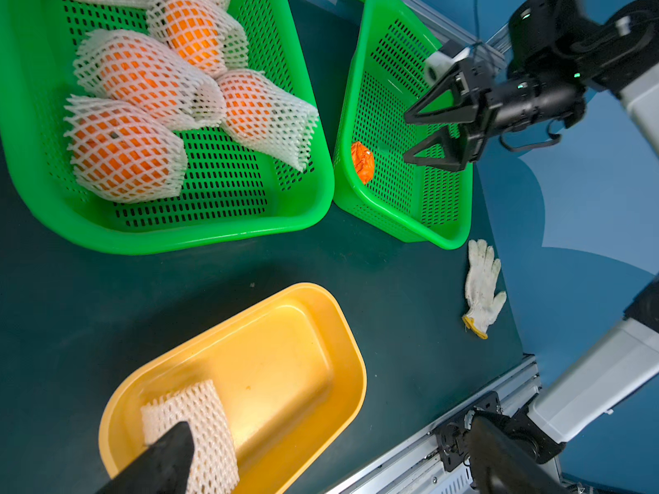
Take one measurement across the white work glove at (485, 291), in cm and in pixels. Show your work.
Physical size ≈ 20.3 cm
Edges: (481, 338), (489, 246)
Apparent size = √((489 − 481)² + (338 − 246)²) = 92 px
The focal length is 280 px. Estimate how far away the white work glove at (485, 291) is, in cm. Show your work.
Depth = focal length × physical size / apparent size = 280 × 20.3 / 92 = 61.8 cm
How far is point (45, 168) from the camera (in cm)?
19.4
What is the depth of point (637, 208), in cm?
52.0
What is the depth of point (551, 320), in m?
0.643
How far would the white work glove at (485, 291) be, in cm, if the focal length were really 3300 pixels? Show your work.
Depth = focal length × physical size / apparent size = 3300 × 20.3 / 92 = 728.2 cm
